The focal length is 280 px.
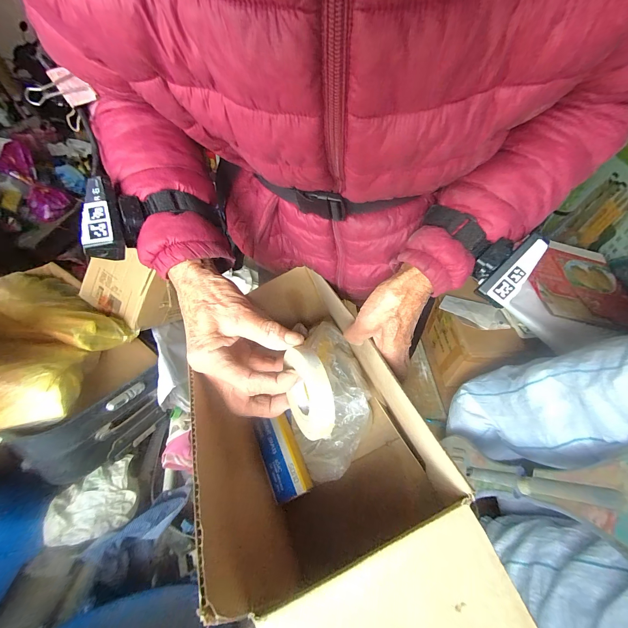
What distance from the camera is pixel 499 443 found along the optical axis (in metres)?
0.830

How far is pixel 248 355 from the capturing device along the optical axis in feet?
0.940

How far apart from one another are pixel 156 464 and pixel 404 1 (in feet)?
3.952

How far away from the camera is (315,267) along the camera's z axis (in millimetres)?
385

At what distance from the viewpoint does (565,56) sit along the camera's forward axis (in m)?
0.133

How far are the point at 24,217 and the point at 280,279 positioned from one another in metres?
2.521

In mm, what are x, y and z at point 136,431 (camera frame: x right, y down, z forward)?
(-555, 367, 866)

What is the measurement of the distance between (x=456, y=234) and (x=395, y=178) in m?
0.109

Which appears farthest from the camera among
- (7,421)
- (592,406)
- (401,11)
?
(7,421)

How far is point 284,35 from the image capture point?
125 mm

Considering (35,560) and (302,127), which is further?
(35,560)

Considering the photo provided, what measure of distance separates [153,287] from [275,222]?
68.5 cm

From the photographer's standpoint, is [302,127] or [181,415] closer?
[302,127]

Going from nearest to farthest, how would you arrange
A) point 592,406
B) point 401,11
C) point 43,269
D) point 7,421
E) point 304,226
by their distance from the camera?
1. point 401,11
2. point 304,226
3. point 592,406
4. point 7,421
5. point 43,269

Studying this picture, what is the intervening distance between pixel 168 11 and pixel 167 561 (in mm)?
1151

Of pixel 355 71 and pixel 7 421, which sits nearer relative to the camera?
pixel 355 71

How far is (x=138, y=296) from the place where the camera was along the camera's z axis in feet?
2.772

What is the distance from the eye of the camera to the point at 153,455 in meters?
0.963

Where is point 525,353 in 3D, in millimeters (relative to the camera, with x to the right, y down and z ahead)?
(750, 139, 978)

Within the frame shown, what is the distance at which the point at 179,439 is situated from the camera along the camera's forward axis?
2.961 feet

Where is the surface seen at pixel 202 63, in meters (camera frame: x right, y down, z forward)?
(-0.060, -0.134, 0.148)

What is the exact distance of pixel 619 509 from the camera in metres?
0.440

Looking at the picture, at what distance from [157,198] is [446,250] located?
0.899 ft
